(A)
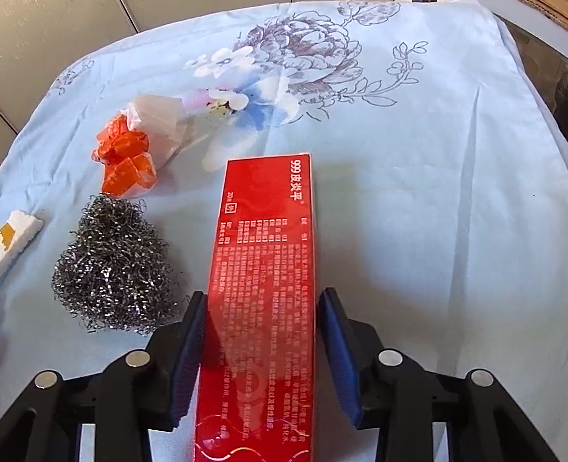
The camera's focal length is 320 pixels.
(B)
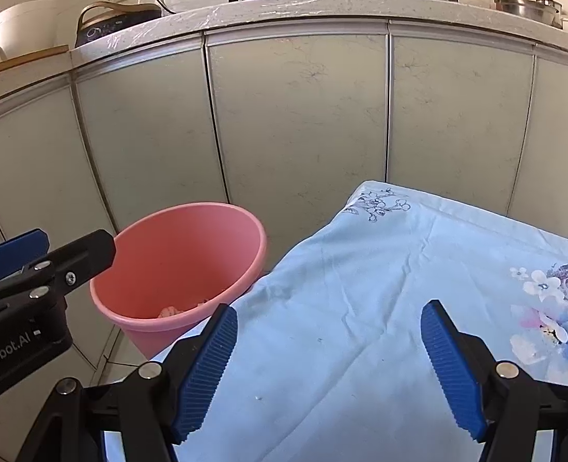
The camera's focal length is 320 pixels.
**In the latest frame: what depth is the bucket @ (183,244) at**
That's 46.5 centimetres.

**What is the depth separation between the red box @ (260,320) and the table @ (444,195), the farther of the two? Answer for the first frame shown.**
by 3.7 centimetres

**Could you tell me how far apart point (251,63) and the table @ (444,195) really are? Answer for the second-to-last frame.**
It's about 18.5 centimetres.

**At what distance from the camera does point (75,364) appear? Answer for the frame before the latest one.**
Close to 13.5 centimetres.

